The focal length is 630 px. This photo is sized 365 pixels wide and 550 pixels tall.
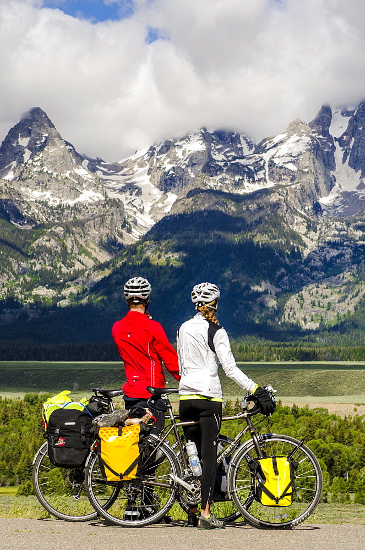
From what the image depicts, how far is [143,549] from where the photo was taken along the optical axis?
1083 cm

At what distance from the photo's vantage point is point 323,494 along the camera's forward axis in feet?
147

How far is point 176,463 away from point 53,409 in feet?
9.67

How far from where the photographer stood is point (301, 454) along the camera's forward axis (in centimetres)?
1362

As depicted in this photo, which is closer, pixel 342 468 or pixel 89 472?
pixel 89 472

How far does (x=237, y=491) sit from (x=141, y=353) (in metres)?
3.61

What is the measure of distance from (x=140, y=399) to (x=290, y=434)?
65.9 metres

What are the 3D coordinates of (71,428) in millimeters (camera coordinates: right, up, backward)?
(-2377, -3277, -13469)

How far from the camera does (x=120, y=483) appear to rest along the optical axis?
528 inches

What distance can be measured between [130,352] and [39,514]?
4270 millimetres

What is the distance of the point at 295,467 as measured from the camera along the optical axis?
13.6 meters

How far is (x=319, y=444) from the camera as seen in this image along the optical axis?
6744cm

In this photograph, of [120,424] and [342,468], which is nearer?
[120,424]

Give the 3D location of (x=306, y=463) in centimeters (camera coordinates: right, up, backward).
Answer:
(266, -406, -1355)

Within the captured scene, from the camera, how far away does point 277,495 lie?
1341 cm

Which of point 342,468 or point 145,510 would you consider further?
point 342,468

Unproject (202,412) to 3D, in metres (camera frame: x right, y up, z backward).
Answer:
(0.42, -2.88, -13.23)

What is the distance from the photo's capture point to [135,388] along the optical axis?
14.1 meters

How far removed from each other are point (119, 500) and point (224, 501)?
2466 millimetres

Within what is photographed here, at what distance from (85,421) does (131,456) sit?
125 centimetres

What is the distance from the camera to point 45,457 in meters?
13.9
